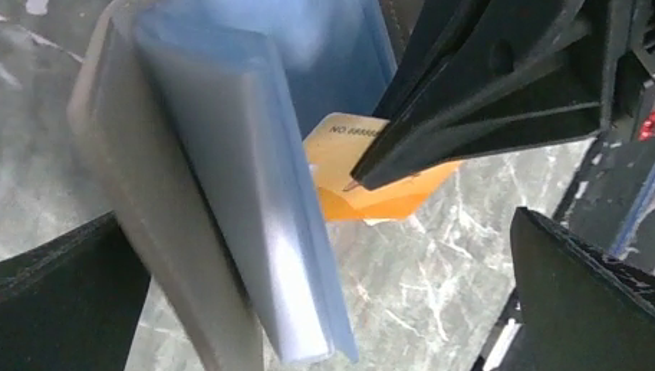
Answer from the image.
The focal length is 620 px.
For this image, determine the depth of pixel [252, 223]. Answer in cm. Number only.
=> 15.1
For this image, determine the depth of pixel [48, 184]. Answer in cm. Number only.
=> 17.7
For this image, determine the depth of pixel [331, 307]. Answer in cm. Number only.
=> 16.5
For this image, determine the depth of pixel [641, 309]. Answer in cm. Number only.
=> 8.5
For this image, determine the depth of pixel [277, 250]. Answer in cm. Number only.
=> 15.3
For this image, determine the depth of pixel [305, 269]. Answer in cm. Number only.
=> 15.7
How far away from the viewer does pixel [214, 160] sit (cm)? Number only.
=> 14.9
